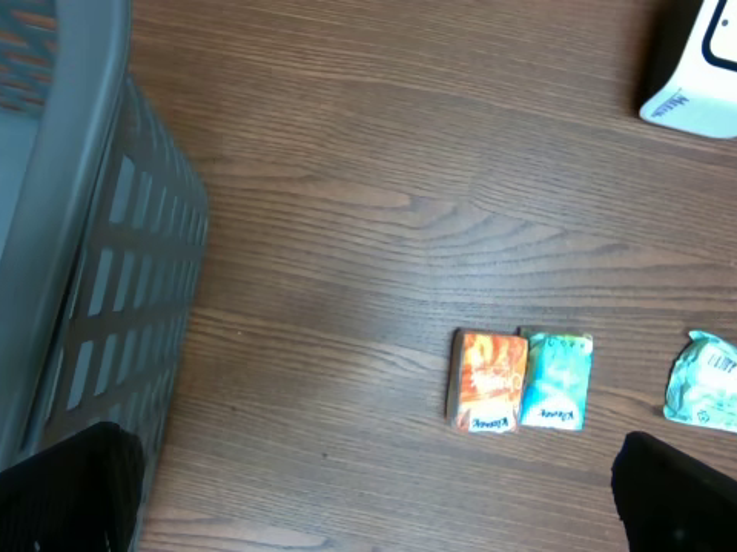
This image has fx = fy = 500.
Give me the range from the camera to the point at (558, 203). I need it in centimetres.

~41.2cm

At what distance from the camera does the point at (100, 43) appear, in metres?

~0.118m

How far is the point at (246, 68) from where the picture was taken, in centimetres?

~40.6cm

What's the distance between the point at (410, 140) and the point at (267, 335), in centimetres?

~19.6cm

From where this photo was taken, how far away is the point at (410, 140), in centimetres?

~40.9cm

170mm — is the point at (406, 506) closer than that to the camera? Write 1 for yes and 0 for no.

0

